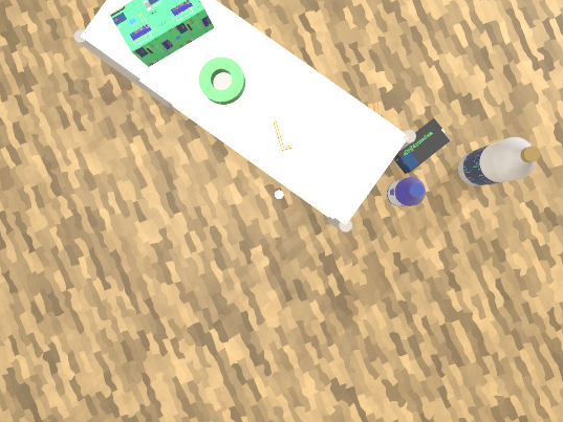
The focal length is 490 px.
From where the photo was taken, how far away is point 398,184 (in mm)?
1072

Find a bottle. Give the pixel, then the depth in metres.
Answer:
(406, 192), 1.043 metres

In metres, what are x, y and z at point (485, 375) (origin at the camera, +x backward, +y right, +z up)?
(-1.201, 0.507, -0.407)

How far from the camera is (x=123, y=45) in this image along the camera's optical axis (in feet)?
2.485

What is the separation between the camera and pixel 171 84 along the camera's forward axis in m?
0.753

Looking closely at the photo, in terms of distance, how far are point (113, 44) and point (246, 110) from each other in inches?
9.07

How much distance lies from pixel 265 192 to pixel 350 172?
518 millimetres

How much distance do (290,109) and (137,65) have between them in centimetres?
24.6

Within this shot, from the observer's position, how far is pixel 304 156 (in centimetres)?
74.1

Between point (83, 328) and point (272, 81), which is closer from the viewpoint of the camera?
point (272, 81)

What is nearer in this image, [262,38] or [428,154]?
[262,38]

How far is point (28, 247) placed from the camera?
49.98 inches

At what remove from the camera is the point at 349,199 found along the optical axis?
737 millimetres

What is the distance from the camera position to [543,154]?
1.192 meters

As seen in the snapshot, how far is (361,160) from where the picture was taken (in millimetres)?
736

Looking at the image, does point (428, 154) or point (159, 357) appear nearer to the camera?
point (428, 154)

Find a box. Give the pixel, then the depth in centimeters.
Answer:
[421,147], 113.2 centimeters

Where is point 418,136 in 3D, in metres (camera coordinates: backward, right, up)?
(-1.132, 0.323, 0.176)

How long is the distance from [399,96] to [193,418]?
37.79 inches
